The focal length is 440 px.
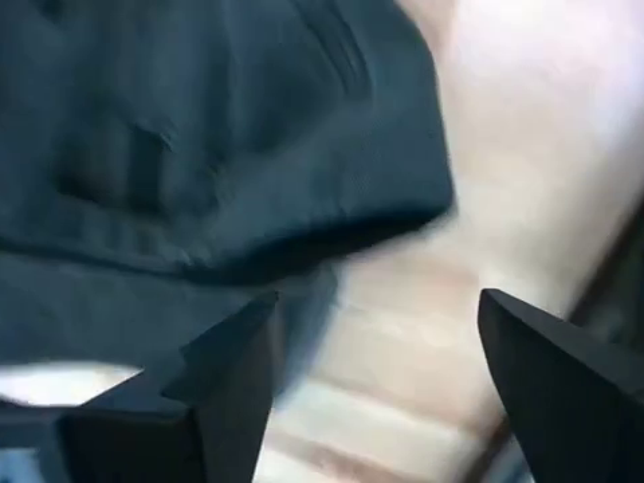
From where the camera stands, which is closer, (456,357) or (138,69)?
(138,69)

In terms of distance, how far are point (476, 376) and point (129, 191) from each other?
18.4 centimetres

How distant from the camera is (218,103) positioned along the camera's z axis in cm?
16.5

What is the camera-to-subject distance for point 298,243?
0.17 metres

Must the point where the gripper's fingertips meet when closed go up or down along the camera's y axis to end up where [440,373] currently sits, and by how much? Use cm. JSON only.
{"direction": "down", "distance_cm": 4.9}

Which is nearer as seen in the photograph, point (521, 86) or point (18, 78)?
point (521, 86)

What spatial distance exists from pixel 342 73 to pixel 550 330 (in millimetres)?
108

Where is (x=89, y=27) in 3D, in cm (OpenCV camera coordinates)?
(-8.4, -7.8, 16.2)

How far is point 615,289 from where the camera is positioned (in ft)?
0.53

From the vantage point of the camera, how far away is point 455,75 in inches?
6.03

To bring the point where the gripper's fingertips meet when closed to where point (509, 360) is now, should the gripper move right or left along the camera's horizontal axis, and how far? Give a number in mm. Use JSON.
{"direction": "right", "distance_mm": 23}

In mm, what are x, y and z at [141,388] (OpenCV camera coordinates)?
(-25, 21, 63)

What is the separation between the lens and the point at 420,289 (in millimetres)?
199

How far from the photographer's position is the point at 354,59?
147mm

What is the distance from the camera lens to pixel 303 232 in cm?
16.6

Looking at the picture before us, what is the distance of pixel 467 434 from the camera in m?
0.23

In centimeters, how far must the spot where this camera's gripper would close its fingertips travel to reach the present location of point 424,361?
12.2

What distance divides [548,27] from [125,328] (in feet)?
0.71

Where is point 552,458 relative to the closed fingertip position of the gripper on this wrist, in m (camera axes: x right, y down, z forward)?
(0.024, 0.021, -0.032)

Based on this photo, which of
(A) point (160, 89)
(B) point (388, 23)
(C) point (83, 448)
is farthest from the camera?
(A) point (160, 89)

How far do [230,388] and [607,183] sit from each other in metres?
0.16

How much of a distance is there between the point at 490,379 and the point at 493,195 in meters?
0.10

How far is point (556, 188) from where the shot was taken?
0.16 m

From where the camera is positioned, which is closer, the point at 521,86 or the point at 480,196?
the point at 521,86

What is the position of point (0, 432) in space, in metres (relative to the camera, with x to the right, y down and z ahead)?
(-0.026, 0.015, 0.036)

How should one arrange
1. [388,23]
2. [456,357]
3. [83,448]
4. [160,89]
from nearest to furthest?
[83,448] → [388,23] → [160,89] → [456,357]

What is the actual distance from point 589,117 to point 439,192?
59 millimetres
